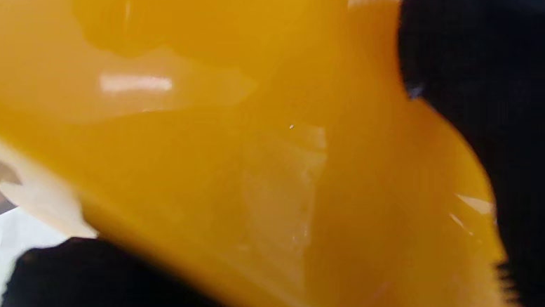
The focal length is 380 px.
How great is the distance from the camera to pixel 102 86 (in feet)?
0.226

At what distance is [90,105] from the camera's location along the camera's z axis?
6.7 cm

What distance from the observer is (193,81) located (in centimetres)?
7.7

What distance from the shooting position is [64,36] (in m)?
0.068

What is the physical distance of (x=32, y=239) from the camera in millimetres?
488

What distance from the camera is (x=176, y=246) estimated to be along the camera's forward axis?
6.6 centimetres

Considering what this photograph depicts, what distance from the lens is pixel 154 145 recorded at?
0.070 metres

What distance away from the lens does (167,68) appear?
75mm
